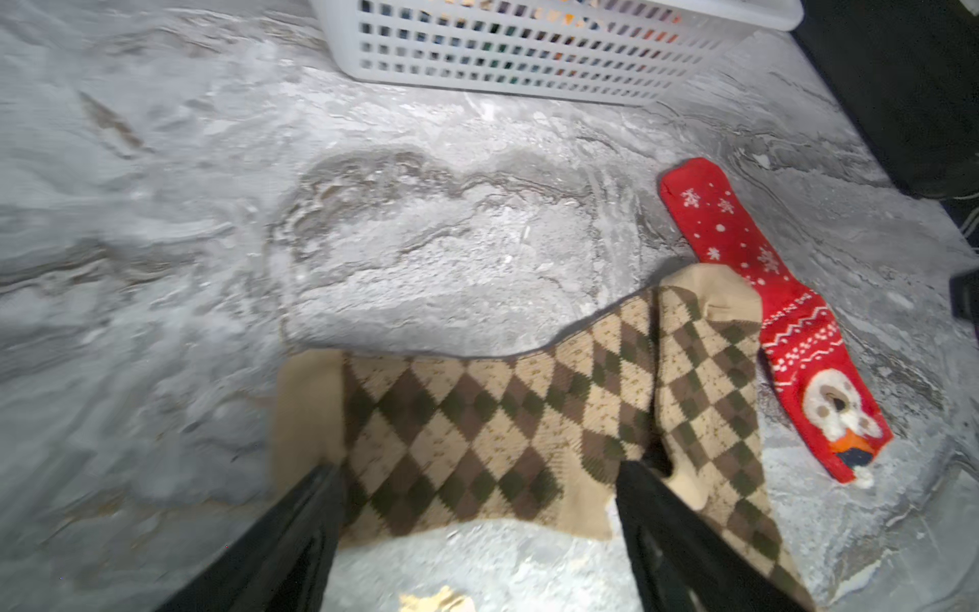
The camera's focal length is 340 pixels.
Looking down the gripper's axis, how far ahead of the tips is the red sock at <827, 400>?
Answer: Estimated 12.3 cm.
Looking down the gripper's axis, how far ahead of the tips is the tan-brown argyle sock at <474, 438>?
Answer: Estimated 6.3 cm.
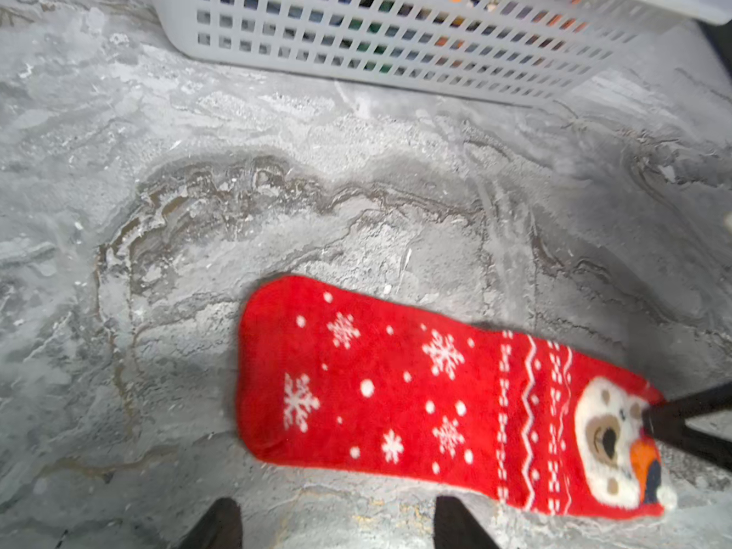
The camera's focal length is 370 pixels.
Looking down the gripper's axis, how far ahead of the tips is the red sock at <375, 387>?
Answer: Estimated 8.3 cm.
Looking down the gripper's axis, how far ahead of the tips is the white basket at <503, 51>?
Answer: Estimated 20.2 cm.
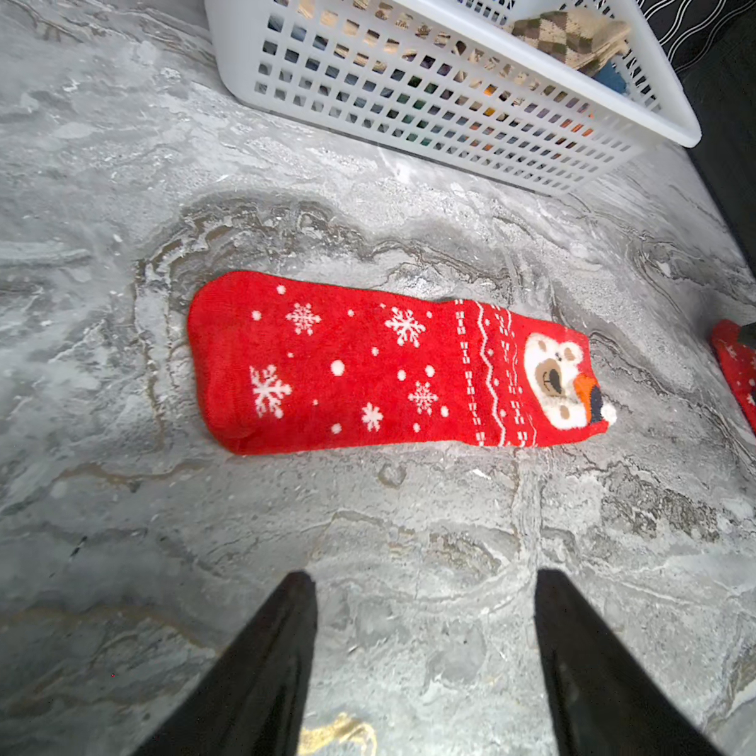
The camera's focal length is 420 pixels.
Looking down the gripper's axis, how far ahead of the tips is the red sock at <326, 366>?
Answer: Estimated 12.0 cm.
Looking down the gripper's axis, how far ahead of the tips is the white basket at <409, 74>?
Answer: Estimated 20.3 cm.
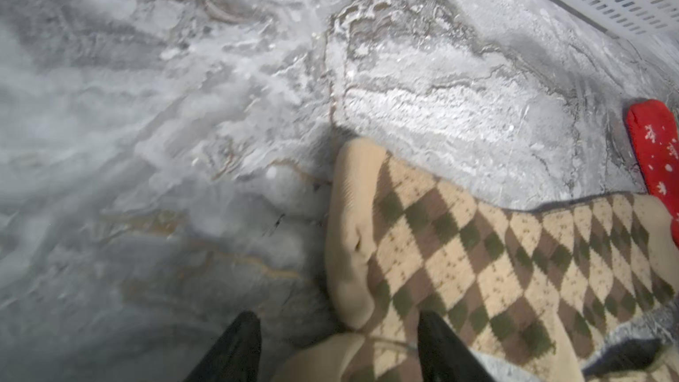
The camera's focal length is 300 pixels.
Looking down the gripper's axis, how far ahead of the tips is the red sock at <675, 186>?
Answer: Estimated 16.7 cm.
